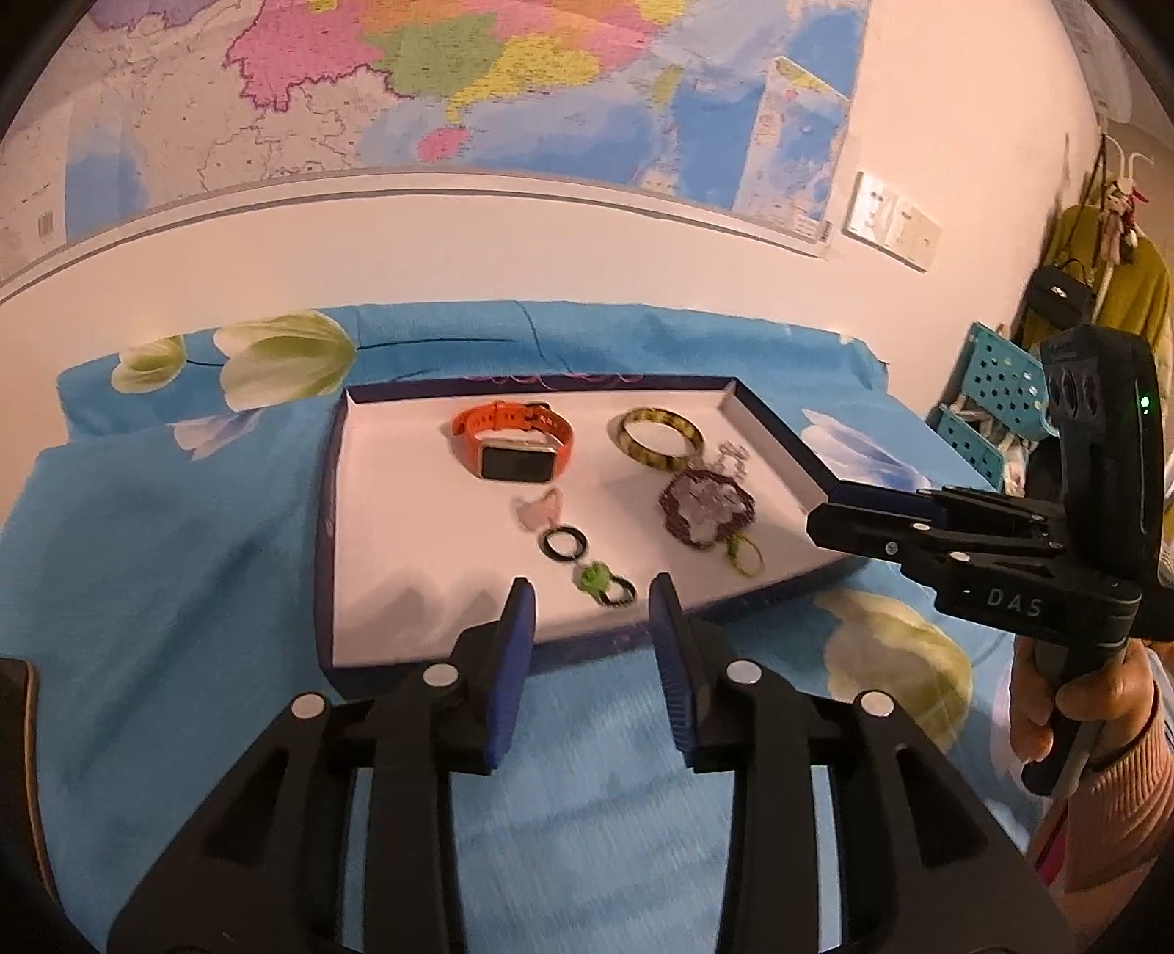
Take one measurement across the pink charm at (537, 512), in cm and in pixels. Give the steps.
Physical span: about 2.4 cm
Edges: (519, 519), (562, 504)
Span in pixels = sqrt((562 - 519)^2 + (519 - 504)^2) = 46 px
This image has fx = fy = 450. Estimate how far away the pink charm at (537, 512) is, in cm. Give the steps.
Depth = focal length * physical span / span in pixels = 450 * 2.4 / 46 = 23.5 cm
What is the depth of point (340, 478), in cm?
21.6
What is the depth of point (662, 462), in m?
0.286
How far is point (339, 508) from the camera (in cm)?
20.8
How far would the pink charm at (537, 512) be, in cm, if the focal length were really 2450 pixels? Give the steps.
Depth = focal length * physical span / span in pixels = 2450 * 2.4 / 46 = 127.8 cm
